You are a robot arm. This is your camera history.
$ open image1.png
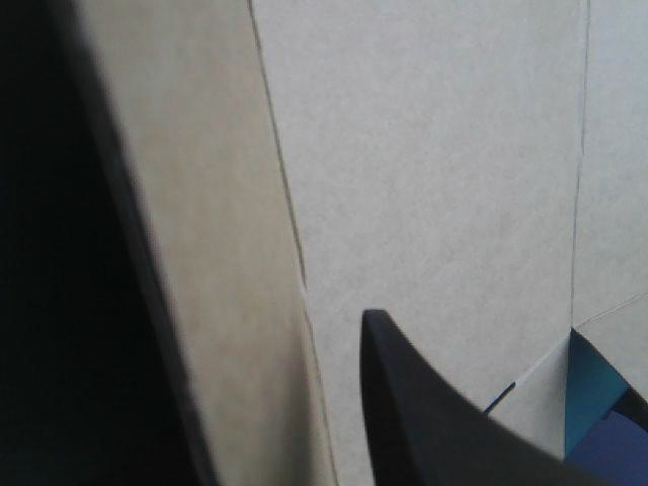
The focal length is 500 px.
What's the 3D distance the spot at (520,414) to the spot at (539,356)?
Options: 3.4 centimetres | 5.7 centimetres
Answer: 3.4 centimetres
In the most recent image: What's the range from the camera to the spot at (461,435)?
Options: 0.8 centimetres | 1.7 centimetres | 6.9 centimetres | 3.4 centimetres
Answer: 6.9 centimetres
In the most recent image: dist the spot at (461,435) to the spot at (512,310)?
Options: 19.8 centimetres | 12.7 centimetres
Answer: 19.8 centimetres
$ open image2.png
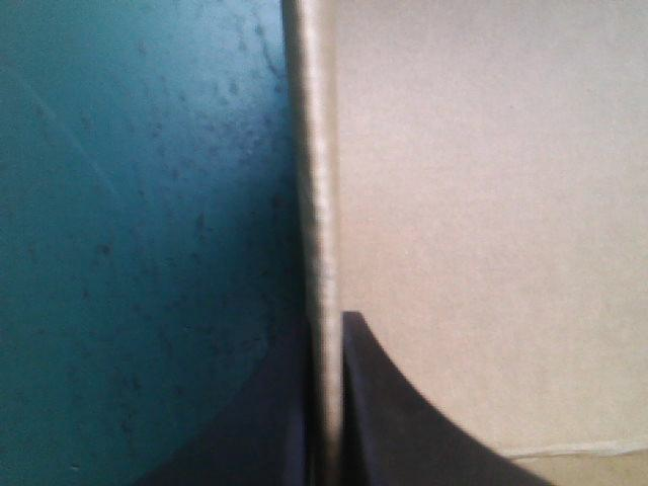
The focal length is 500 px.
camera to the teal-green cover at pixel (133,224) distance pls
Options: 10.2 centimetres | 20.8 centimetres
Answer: 20.8 centimetres
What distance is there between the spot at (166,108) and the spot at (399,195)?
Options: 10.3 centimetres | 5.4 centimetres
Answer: 10.3 centimetres
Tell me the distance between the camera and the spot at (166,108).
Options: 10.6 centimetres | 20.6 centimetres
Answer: 20.6 centimetres
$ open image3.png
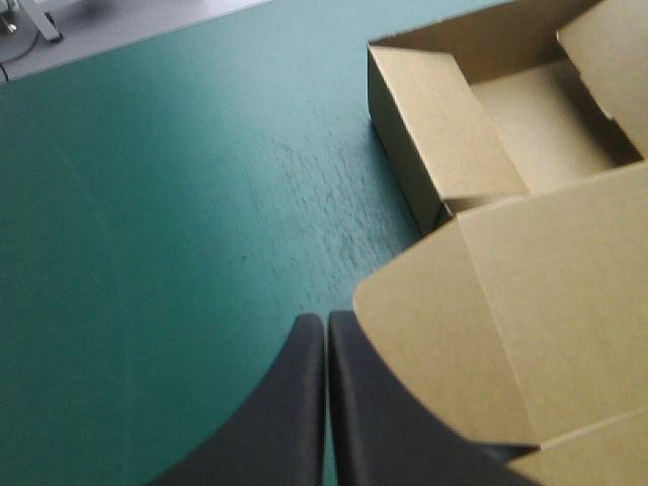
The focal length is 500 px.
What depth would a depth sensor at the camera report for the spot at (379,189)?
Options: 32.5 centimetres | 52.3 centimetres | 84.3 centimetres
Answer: 52.3 centimetres
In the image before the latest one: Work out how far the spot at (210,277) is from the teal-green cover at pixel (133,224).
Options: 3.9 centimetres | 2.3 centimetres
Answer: 3.9 centimetres
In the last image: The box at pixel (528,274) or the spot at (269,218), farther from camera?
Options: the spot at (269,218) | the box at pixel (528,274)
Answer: the spot at (269,218)
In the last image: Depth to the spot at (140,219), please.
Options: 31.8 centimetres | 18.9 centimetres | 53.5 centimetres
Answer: 53.5 centimetres
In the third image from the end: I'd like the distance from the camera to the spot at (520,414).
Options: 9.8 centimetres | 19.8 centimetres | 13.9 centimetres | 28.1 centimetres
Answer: 28.1 centimetres
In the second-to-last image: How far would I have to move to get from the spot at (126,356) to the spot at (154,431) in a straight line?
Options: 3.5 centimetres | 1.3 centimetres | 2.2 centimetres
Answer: 3.5 centimetres
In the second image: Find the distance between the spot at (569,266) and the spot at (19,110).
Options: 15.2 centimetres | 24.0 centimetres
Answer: 24.0 centimetres
